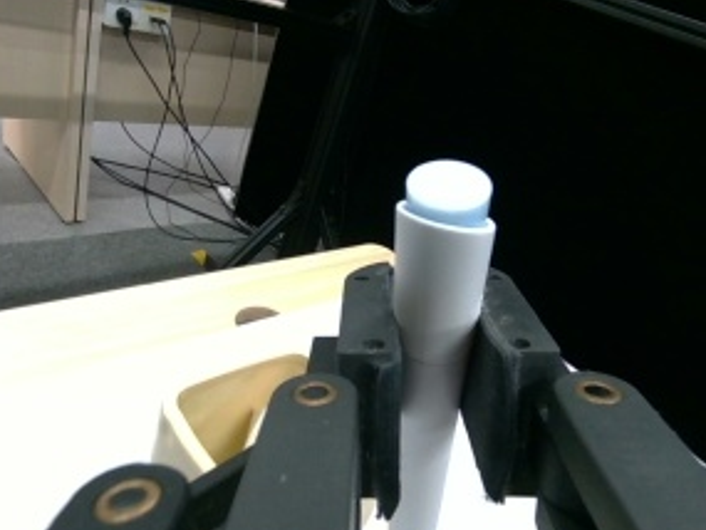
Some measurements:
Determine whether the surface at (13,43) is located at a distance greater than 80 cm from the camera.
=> Yes.
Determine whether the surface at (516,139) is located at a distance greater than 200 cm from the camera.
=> No.
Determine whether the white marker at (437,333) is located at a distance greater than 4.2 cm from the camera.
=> Yes.
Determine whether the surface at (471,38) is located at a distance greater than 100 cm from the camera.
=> Yes.
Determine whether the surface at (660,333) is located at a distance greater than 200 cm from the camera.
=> No.
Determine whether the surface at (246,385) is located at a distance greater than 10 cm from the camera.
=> Yes.
